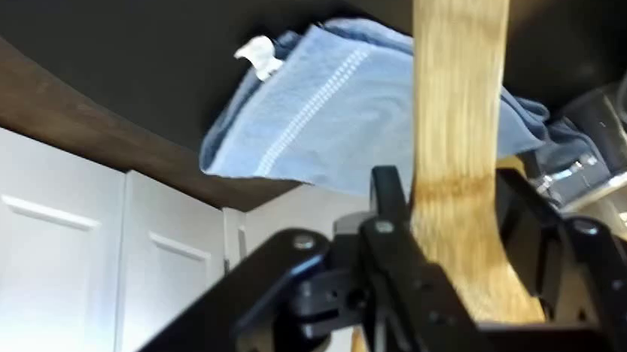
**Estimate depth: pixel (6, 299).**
roughly 154.1 cm

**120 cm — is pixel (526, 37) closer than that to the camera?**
yes

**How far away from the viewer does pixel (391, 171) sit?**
roughly 16.1 cm

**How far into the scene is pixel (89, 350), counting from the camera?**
roughly 165.7 cm

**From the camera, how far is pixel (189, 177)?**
roughly 222.9 cm

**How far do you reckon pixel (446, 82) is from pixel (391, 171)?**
roughly 3.2 cm

